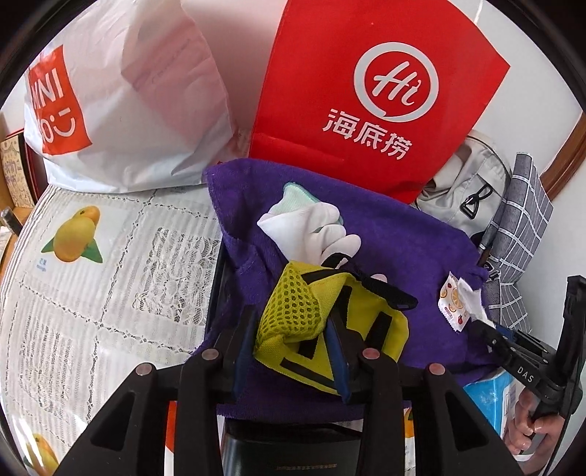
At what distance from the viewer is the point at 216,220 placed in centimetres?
20.0

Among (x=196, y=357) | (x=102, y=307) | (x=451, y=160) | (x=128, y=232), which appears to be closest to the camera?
(x=196, y=357)

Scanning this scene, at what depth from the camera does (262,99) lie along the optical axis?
17.2cm

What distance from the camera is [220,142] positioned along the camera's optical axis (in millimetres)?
199

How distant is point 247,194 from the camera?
0.184m

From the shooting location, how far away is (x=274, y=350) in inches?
3.75

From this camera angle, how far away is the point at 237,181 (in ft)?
0.577

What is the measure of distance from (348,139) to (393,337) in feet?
0.602

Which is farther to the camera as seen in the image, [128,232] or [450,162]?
[450,162]

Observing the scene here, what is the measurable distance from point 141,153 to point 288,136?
0.140 metres

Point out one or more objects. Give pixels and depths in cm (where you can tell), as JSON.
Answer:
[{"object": "lace tablecloth", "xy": [110, 278]}, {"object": "white glove", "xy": [311, 227], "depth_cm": 17.3}, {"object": "purple towel", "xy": [403, 234], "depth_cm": 25.4}, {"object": "yellow mesh pouch", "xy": [293, 311]}, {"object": "white plastic bag", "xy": [121, 95]}, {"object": "red paper bag", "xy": [370, 92], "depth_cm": 15.2}]

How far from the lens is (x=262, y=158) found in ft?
0.747

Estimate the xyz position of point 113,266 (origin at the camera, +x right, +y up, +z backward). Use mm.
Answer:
(-147, -9, -146)

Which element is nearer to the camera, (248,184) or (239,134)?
(248,184)

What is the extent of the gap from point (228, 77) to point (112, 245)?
227 mm

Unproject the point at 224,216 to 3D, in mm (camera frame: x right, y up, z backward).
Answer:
(-46, 27, -153)

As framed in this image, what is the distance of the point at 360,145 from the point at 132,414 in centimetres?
25.7

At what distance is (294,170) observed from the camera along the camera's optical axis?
0.209 meters
